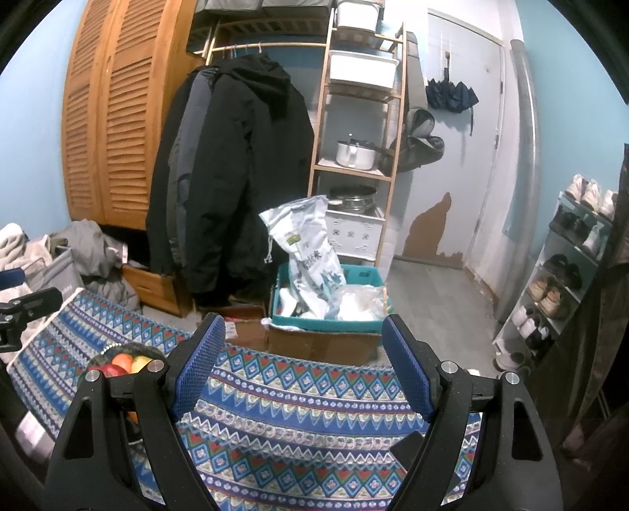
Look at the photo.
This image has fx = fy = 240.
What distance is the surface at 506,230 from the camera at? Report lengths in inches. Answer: 49.4 in
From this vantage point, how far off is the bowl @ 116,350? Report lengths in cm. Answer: 37.1 cm
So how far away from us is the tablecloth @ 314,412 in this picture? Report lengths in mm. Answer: 379 mm
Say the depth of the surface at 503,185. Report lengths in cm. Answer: 124.2 cm
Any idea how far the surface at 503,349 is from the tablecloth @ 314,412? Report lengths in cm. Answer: 120.3 cm
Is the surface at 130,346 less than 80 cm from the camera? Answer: Yep
